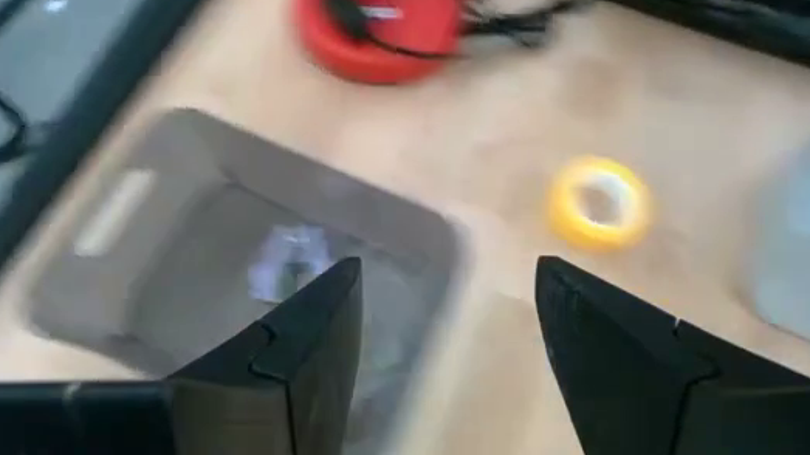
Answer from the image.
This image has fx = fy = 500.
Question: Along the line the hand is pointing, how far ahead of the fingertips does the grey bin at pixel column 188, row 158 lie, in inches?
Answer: Approx. 7.9 in.

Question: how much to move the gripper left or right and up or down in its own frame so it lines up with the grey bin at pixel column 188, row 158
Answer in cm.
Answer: Left by 14.3 cm, down by 3.5 cm.

